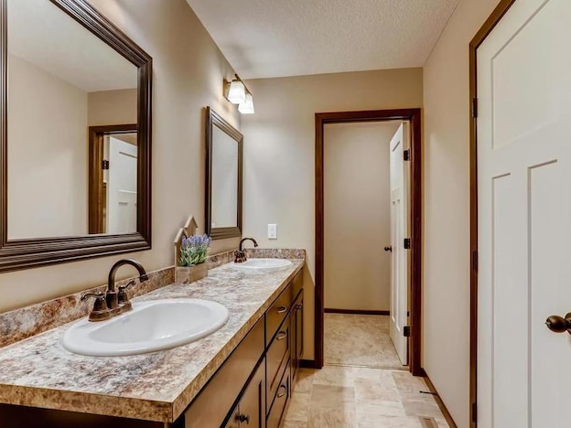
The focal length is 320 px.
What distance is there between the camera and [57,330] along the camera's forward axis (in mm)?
894

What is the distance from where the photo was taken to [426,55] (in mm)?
2289

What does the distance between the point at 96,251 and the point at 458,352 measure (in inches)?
71.8

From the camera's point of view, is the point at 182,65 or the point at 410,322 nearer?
the point at 182,65

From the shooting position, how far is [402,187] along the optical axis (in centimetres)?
256

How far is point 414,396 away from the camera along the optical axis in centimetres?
212

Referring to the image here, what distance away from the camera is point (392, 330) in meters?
3.01

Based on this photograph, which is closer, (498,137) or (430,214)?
(498,137)

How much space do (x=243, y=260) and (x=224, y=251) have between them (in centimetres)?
16

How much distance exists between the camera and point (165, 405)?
557mm

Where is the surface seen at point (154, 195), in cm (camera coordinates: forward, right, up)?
(147, -61, 9)

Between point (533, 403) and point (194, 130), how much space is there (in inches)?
77.0

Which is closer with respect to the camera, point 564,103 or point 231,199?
point 564,103

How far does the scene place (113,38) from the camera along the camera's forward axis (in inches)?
47.6

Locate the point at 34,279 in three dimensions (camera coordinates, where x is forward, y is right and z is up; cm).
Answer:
(90, -72, -19)

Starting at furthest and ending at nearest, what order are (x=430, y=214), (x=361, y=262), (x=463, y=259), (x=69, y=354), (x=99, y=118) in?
(x=361, y=262) > (x=430, y=214) > (x=463, y=259) > (x=99, y=118) > (x=69, y=354)

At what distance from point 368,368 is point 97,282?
85.2 inches

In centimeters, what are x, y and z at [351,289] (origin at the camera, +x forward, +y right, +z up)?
(391, 82, -94)

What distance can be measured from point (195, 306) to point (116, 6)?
47.2 inches

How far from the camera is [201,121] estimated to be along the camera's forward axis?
6.48ft

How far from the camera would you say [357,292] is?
3.90 m

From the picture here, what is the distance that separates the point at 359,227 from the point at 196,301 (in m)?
3.02

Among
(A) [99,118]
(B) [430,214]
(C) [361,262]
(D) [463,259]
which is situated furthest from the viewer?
(C) [361,262]
